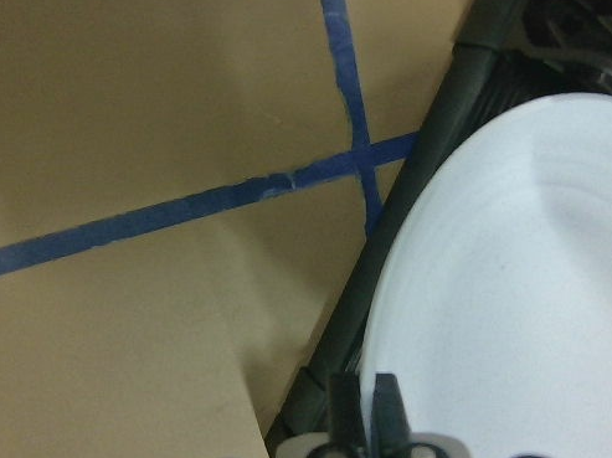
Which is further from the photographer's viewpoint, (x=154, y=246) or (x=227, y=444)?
(x=227, y=444)

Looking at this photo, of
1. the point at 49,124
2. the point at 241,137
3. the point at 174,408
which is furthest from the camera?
the point at 174,408

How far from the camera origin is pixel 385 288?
0.511 ft

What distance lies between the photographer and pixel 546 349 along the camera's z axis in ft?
0.638

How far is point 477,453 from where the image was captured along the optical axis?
0.187 m

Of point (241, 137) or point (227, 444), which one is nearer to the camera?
point (241, 137)

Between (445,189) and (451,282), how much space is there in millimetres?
33

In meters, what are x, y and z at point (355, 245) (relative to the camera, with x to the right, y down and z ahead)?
(0.021, 0.007, 0.243)

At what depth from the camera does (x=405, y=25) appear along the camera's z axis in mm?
223

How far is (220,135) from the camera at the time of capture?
0.701ft

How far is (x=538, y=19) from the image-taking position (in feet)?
0.717

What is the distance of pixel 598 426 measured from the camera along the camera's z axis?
0.676 ft

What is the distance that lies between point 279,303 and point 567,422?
0.115 meters

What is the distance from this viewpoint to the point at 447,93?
0.230 meters

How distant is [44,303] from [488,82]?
18.9cm

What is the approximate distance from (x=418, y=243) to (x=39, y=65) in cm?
13.7

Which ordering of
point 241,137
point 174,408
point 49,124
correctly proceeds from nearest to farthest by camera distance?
1. point 49,124
2. point 241,137
3. point 174,408

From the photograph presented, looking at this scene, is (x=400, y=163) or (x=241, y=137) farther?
(x=400, y=163)

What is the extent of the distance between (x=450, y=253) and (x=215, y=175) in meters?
0.093

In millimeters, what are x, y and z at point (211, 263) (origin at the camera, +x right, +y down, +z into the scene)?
(-37, 13, 226)

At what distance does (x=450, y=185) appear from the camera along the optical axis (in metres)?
0.162

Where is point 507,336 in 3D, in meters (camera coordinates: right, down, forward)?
(0.066, 0.035, 0.189)

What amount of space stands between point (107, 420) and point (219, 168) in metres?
0.109
